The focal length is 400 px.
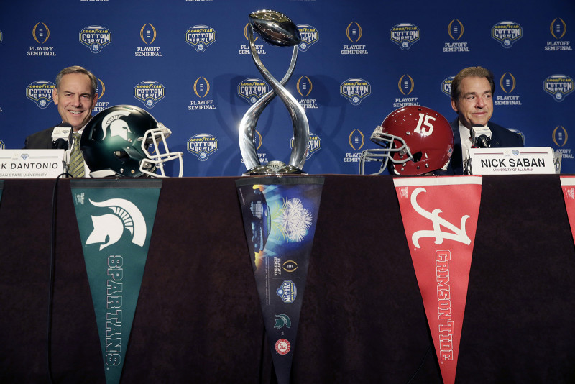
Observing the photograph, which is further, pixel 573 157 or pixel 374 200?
pixel 573 157

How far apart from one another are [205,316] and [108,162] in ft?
2.53

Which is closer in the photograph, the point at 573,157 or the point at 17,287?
the point at 17,287

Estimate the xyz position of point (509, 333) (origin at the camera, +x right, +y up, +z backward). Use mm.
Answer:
(756, -481, -1363)

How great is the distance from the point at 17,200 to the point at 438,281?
1.47 meters

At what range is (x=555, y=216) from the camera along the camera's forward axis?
1.42 meters

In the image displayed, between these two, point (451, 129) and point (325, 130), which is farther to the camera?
point (325, 130)

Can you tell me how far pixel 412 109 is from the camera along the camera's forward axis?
6.06 feet

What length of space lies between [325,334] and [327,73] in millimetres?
2146

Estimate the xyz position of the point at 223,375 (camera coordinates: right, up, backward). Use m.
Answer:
(-0.21, -0.60, -1.31)

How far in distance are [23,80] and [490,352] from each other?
3.31m

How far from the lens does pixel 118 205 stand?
1.39m

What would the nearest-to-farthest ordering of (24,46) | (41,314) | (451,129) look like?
1. (41,314)
2. (451,129)
3. (24,46)

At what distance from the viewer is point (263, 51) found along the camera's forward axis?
2953 millimetres

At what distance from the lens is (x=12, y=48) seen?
9.55ft

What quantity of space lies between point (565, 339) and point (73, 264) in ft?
5.55

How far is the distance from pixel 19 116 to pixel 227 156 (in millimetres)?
1528

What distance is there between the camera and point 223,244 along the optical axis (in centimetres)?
137

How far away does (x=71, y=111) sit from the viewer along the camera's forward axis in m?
2.75

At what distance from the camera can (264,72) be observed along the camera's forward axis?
82.0 inches

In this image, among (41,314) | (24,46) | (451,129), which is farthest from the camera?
(24,46)

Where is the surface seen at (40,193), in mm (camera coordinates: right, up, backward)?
(-851, -6, -1379)

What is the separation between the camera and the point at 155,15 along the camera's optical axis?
2.96 metres
